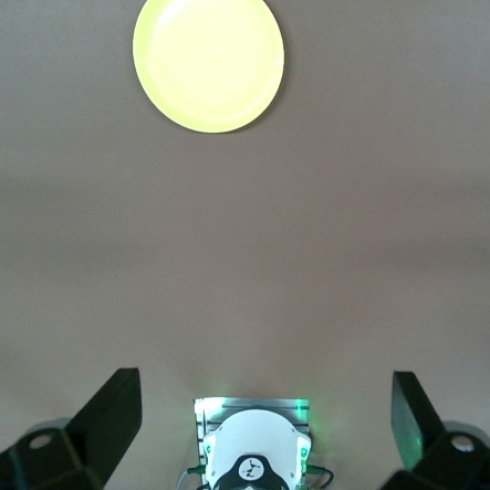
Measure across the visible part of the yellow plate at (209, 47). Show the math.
True size: about 18.5 cm
Opposite edges: (133, 52), (283, 52)
Size in pixels = 283 - 133 = 150 px
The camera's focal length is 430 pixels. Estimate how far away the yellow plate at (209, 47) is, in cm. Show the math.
Depth = focal length * true size / size in pixels = 430 * 18.5 / 150 = 53.0 cm
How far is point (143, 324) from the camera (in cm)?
67.6
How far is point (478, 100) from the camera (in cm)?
56.0
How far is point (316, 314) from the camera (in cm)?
67.1
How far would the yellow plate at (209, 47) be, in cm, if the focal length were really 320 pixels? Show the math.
Depth = focal length * true size / size in pixels = 320 * 18.5 / 150 = 39.5 cm
